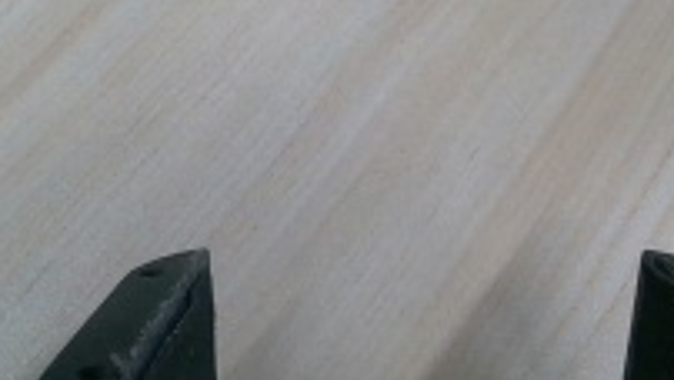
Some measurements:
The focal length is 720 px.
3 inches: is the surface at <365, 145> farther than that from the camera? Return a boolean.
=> true
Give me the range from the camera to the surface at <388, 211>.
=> about 5.2 inches
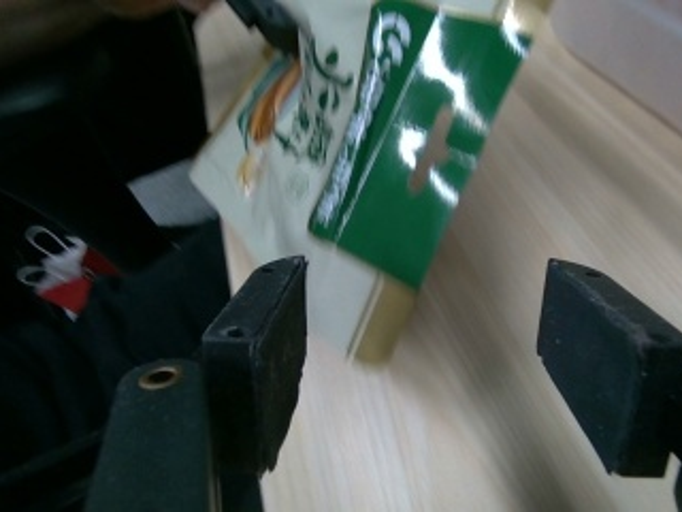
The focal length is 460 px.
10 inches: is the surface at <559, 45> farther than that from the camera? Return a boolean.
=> false
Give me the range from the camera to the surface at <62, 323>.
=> about 13.7 inches
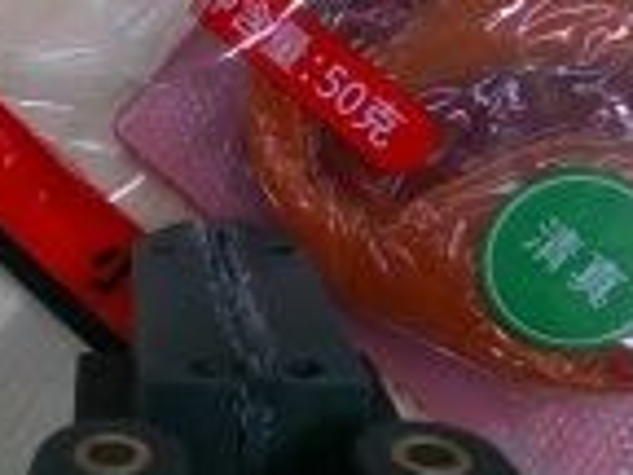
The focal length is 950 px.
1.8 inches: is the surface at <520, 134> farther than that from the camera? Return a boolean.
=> true
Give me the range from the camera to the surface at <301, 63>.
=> about 3.9 inches
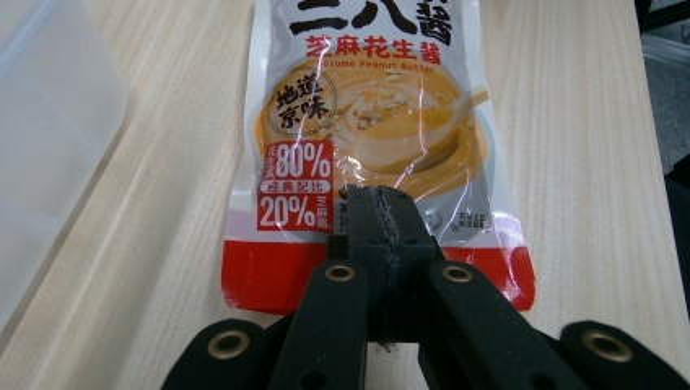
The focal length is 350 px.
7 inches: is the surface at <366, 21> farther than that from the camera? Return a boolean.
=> false
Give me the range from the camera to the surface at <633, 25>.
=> about 6.5 inches
